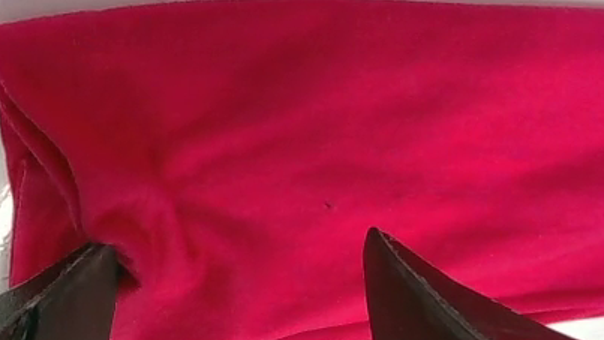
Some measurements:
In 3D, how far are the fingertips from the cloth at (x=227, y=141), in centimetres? 2.7
